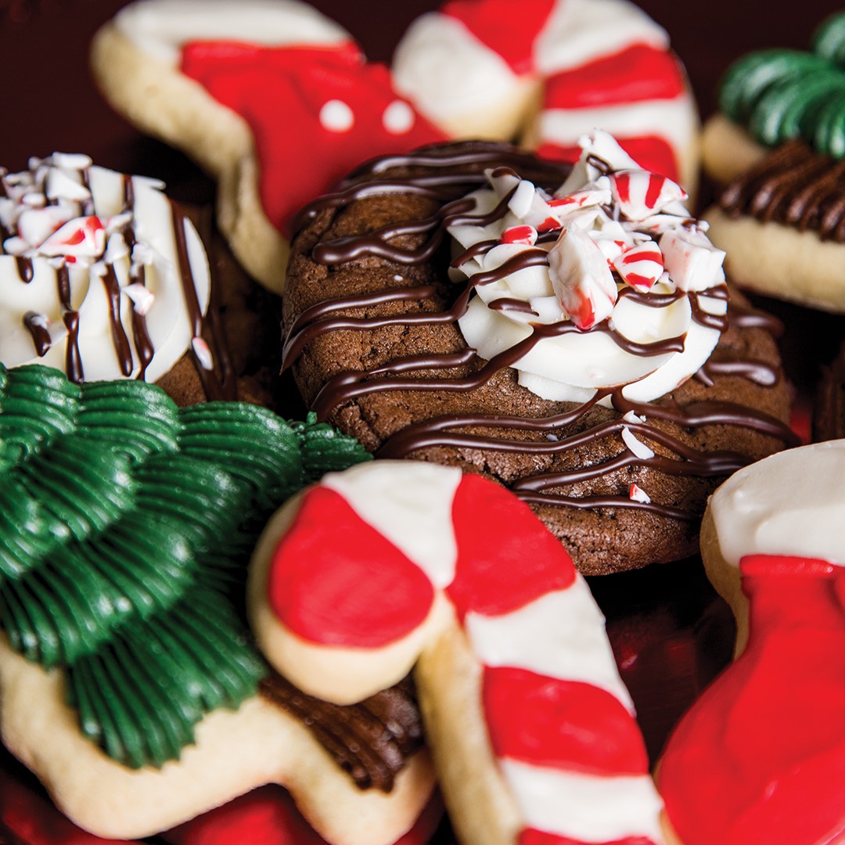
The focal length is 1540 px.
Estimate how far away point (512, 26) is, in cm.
26.3
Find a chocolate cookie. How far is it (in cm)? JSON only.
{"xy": [486, 401], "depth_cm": 19.7}
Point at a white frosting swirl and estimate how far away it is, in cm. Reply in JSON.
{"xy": [594, 278], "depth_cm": 18.9}
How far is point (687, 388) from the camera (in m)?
0.21
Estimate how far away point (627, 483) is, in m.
0.20
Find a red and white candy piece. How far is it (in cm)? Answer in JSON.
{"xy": [581, 278], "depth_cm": 18.8}
